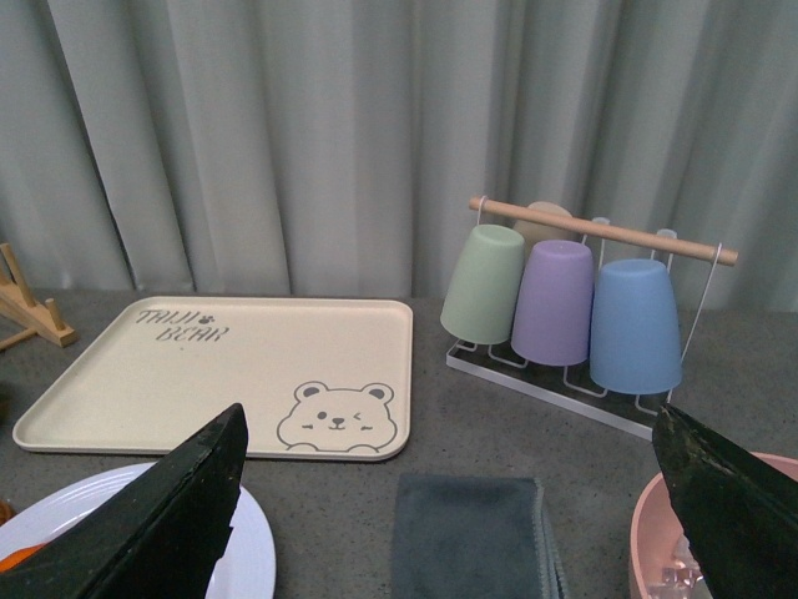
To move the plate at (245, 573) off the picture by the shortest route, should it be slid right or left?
left
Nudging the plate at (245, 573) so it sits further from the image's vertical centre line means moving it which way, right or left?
left
